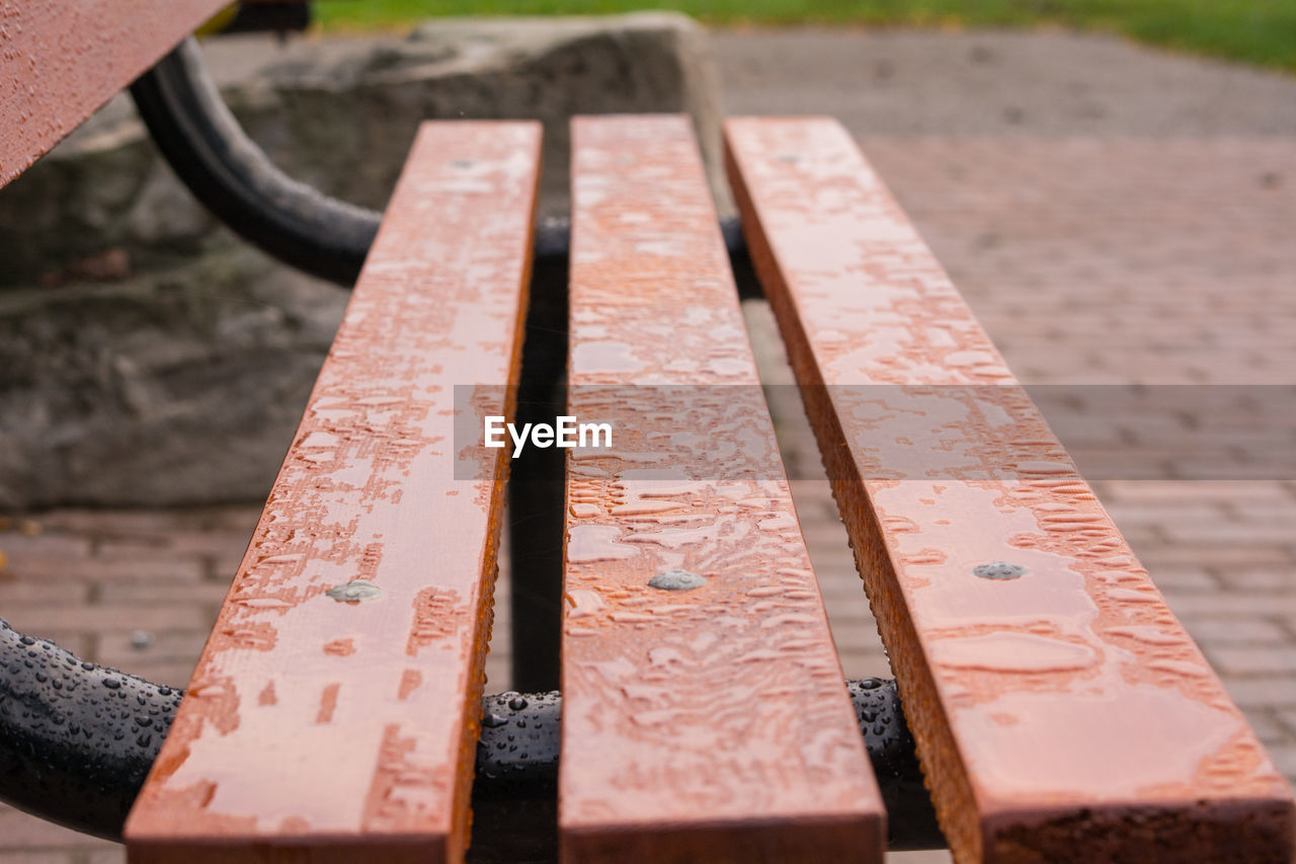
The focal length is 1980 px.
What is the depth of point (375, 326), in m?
1.236
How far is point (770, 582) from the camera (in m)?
0.992
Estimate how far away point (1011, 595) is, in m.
0.978
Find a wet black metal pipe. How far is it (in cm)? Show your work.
Location: (271, 189)
Opposite edges: (137, 106), (753, 283)
Size in the image = √((753 − 137)² + (283 − 106)²) = 641 px
Physical size ≈ 55.0 cm
Depth = focal length × physical size ÷ size in the image = 1980 × 55.0 ÷ 641 = 169.9 cm
